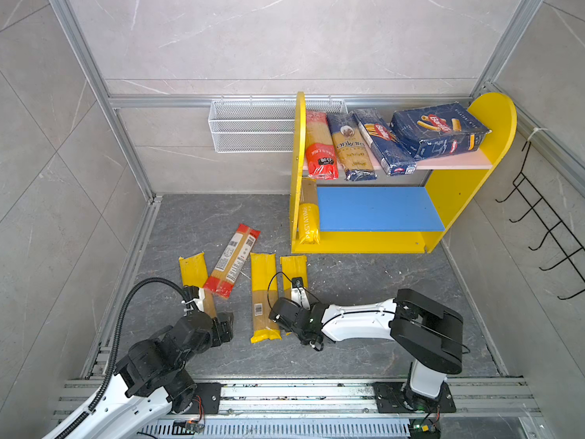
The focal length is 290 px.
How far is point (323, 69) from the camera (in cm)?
87.0
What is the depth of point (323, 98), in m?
0.912
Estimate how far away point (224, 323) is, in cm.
67.3
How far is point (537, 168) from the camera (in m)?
0.739
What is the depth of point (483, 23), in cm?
78.3
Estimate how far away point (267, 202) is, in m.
1.207
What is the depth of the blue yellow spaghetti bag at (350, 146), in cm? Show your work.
Endpoints: (335, 151), (364, 141)
Real size ≈ 8.2 cm
Apparent size = sqrt((364 - 335)^2 + (151 - 141)^2) = 31 px
Distance from the camera = focal length * real size / apparent size = 290 * 8.2 / 31 = 76.7 cm
